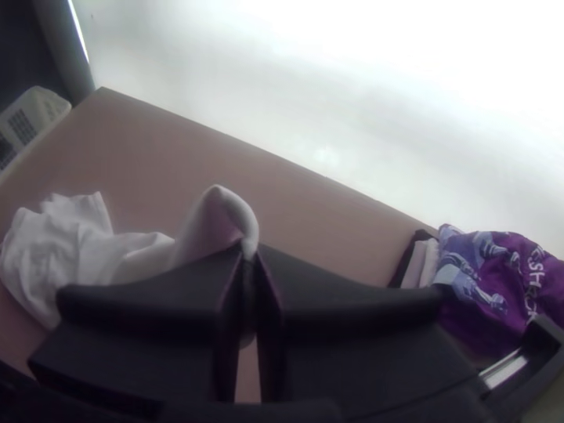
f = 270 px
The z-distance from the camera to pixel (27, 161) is 44.9 cm.
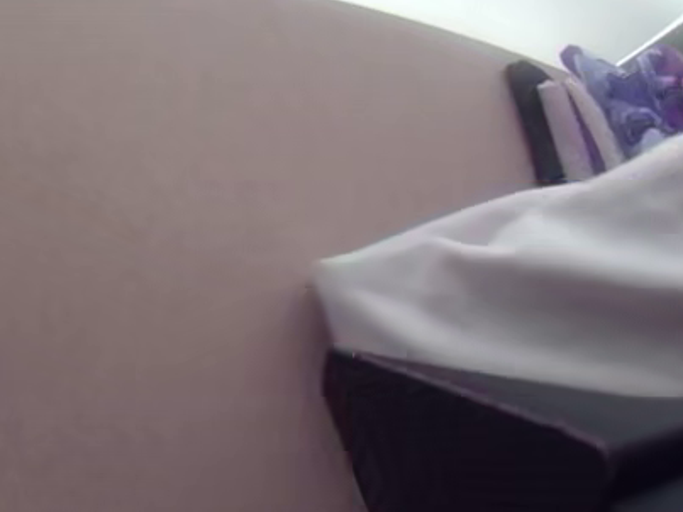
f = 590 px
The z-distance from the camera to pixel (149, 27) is 31.0 cm.
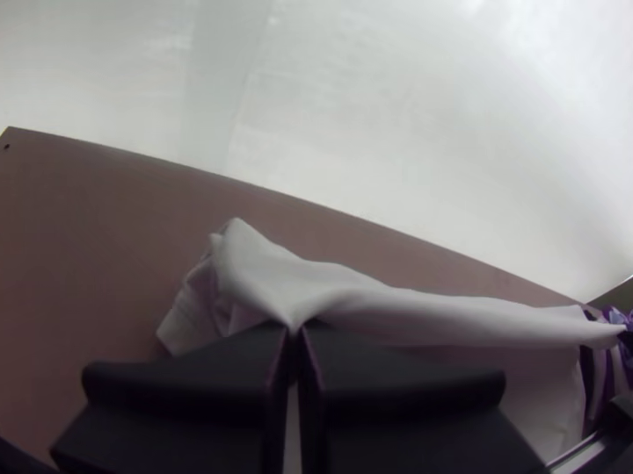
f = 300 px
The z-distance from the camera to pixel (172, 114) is 31.9 cm.
